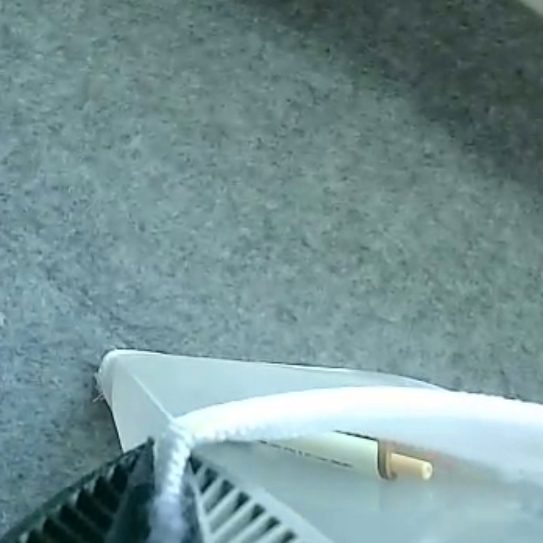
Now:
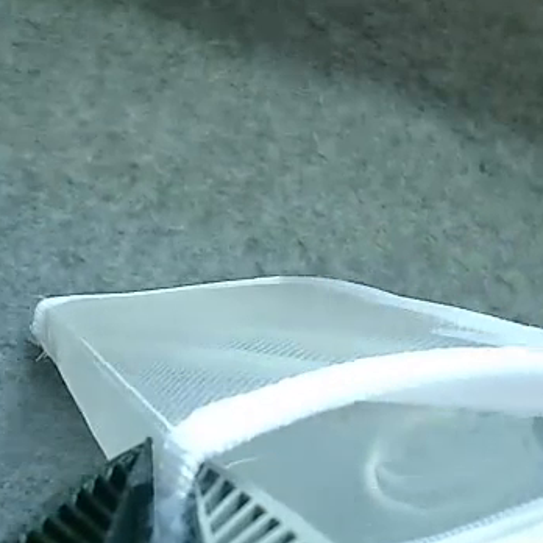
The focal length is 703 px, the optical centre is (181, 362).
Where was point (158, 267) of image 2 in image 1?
[363, 351]
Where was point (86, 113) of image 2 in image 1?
[339, 186]
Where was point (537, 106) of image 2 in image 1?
out of view
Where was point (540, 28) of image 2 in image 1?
out of view
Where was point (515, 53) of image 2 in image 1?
out of view
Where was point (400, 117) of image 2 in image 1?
out of view
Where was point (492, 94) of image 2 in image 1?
out of view
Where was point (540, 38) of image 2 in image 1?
out of view
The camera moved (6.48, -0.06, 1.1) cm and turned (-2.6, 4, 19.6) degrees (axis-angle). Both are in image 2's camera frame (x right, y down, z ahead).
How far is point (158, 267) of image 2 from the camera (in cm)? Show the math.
Same point in image 1: (363, 351)
Lens distortion: small
With the camera's turn undone = (363, 351) rotated by (2.6, -4, -19.6) degrees = (294, 269)
Parallax in x = 294 - 158 = 136 px
Pixels from centre = 294 - 181 = 113 px
Depth = (focal length * move right - pixels from centre * move ahead) / parallax = (703 * 6.48 - 113 * 1.1) / 136 = (4555.44 - 124.3) / 136 = 4431.14 / 136 = 32.6 cm
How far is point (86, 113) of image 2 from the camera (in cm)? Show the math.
Same point in image 1: (339, 186)
Lens distortion: small
With the camera's turn undone = (339, 186) rotated by (2.6, -4, -19.6) degrees = (217, 119)
Parallax in x = 217 - 86 = 131 px
Pixels from centre = 217 - 181 = 36 px
Depth = (focal length * move right - pixels from centre * move ahead) / parallax = (703 * 6.48 - 36 * 1.1) / 131 = (4555.44 - 39.6) / 131 = 4515.84 / 131 = 34.5 cm
